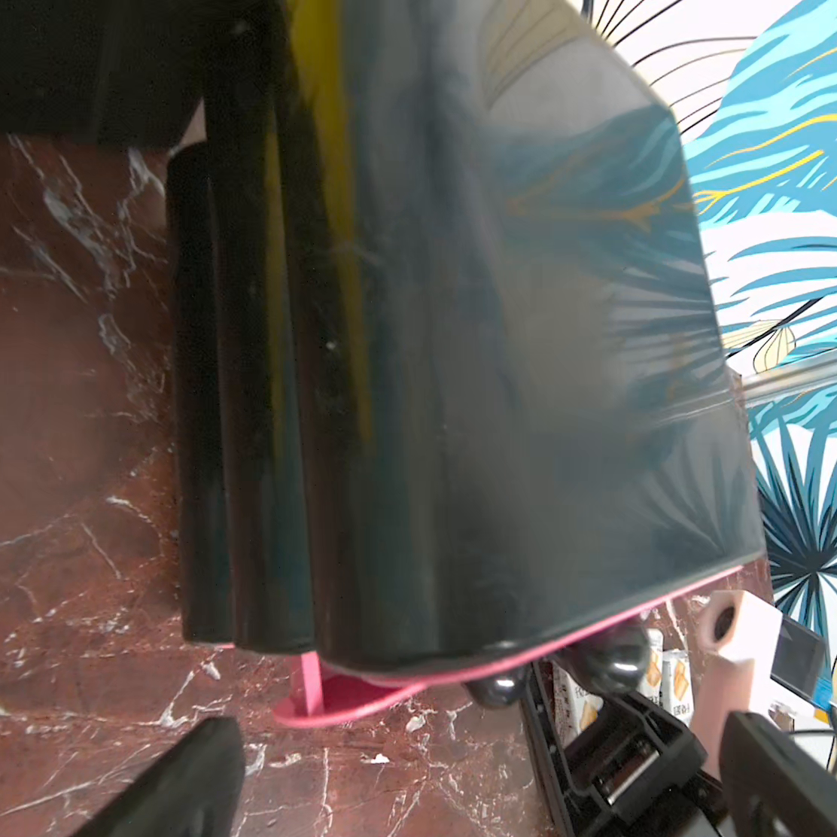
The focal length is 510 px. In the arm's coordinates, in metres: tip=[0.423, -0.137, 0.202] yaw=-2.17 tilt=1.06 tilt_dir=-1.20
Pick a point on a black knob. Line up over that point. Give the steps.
Black knob: pixel (604, 659)
Spot straight below the gripper: (181, 680)
Gap right in the picture ≈ 0.079 m
Gap up in the picture ≈ 0.009 m
Picture right, in the arm's axes = (cos(yaw), sin(yaw)) = (cos(-2.17), sin(-2.17)) = (-0.564, -0.826)
Picture up, in the arm's axes = (-sin(yaw), cos(yaw)) = (0.826, -0.564)
Move = gap right × picture right + gap up × picture up = 0.079 × (-0.564, -0.826) + 0.009 × (0.826, -0.564) = (-0.037, -0.070) m
Goal = tip + move = (0.423, -0.137) + (-0.037, -0.070) = (0.386, -0.207) m
Length of the move = √((-0.037)² + (-0.070)²) = 0.079 m
Lined up before moving (within 0.02 m)? 0.079 ≥ 0.02, so no
